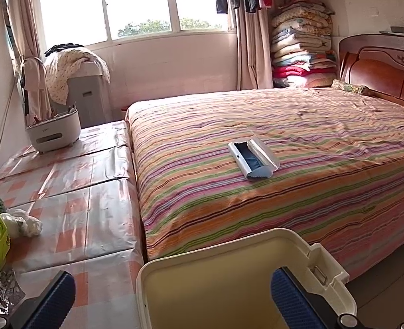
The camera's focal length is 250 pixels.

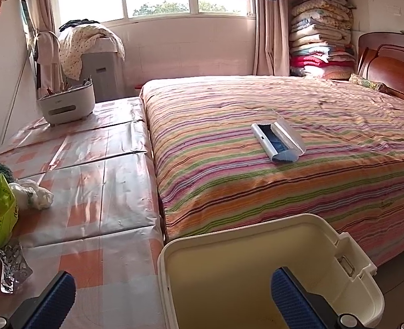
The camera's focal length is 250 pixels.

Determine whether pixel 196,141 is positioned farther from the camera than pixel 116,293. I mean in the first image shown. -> yep
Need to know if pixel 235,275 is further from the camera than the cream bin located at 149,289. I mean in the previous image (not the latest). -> yep
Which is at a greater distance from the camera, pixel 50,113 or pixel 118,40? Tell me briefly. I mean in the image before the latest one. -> Pixel 118,40, by depth.
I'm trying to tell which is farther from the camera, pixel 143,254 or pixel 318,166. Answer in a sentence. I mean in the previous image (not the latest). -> Pixel 318,166 sits farther back.
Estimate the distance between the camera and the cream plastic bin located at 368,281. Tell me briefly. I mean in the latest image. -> Close to 7.9 inches.
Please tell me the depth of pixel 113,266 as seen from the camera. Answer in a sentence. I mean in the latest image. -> The camera is 9.4 inches from pixel 113,266.
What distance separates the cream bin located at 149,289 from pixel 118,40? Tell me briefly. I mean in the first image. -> 110.6 inches or so.
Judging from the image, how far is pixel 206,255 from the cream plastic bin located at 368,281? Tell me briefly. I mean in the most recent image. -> approx 7.7 inches
